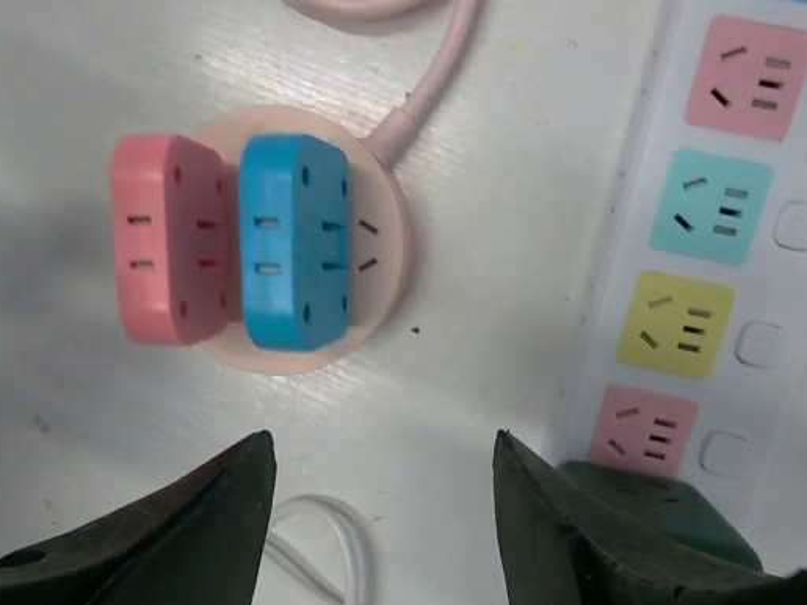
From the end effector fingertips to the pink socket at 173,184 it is 10.1 centimeters.
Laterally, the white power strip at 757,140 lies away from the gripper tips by 12.2 centimeters to the right.
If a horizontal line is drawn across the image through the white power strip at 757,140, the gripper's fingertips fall below it.
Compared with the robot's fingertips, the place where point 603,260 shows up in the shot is higher.
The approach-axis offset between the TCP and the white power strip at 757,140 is 10.9 centimeters.
